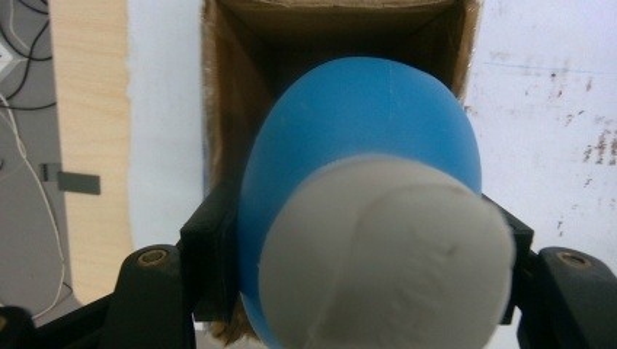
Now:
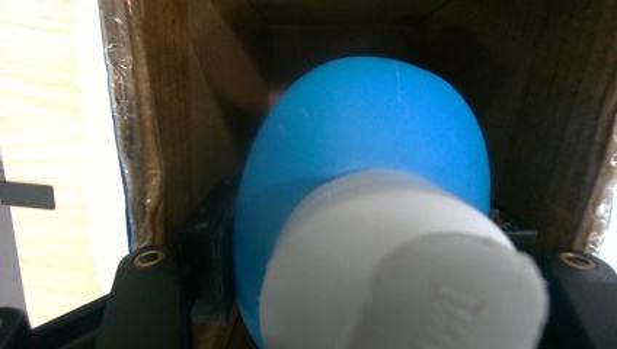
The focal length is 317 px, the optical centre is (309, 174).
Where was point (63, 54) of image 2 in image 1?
[116, 72]
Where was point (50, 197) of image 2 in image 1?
[97, 184]
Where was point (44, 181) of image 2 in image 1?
[93, 171]
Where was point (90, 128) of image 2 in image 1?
[134, 129]
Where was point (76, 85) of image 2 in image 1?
[124, 95]
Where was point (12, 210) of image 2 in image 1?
[66, 195]
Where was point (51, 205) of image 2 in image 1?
[98, 191]
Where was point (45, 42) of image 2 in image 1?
[103, 63]
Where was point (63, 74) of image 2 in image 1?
[114, 87]
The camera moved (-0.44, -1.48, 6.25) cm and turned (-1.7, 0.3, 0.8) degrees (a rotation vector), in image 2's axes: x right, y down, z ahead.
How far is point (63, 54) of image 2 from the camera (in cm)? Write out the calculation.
Match in image 1: (116, 72)
Lens distortion: small
With the camera's turn undone = (116, 72) rotated by (1.7, -0.3, -0.8) degrees = (110, 64)
Parallax in x = 110 − 63 = 47 px
Pixels from centre = 110 − 309 = -199 px
Depth = (focal length × move right − pixels from centre × move ahead) ÷ parallax = (317 × (-0.44) − (-199) × 6.25) ÷ 47 = (-139.48 − (-1243.75)) ÷ 47 = 1104.27 ÷ 47 = 23.5 cm
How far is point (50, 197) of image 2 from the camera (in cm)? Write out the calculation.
Match in image 1: (97, 184)
Lens distortion: small
With the camera's turn undone = (97, 184) rotated by (1.7, -0.3, -0.8) degrees = (95, 178)
Parallax in x = 95 − 50 = 45 px
Pixels from centre = 95 − 309 = -214 px
Depth = (focal length × move right − pixels from centre × move ahead) ÷ parallax = (317 × (-0.44) − (-214) × 6.25) ÷ 45 = (-139.48 − (-1337.5)) ÷ 45 = 1198.02 ÷ 45 = 26.6 cm
